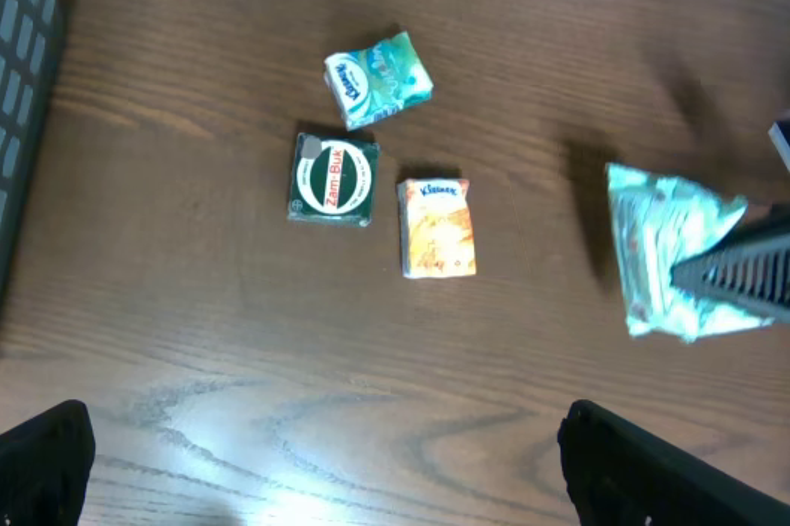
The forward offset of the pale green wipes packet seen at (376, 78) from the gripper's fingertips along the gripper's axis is 0.309 meters.
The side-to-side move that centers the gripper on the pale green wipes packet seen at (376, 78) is 0.039 meters right.
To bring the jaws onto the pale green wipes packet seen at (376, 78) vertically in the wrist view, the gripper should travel 0.035 meters up.
